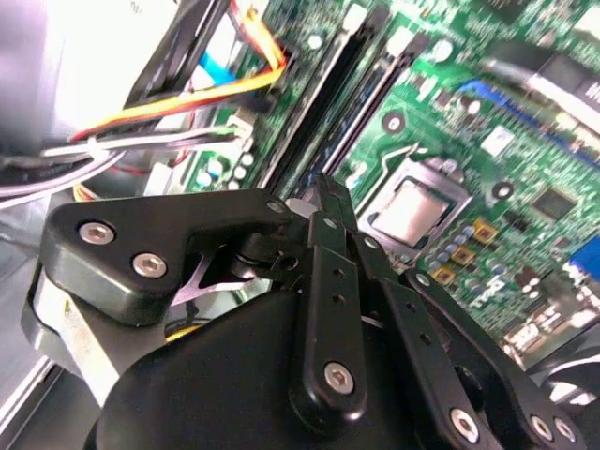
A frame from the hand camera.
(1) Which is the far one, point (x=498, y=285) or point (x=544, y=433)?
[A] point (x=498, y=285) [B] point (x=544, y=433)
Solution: [A] point (x=498, y=285)
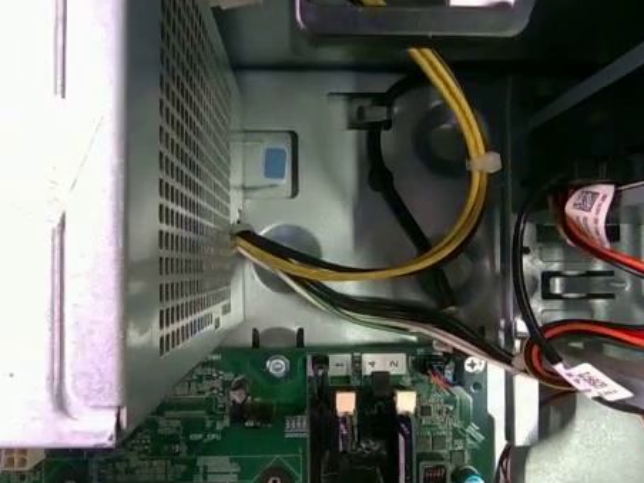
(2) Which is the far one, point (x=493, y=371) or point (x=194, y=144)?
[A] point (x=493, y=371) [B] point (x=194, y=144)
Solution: [A] point (x=493, y=371)
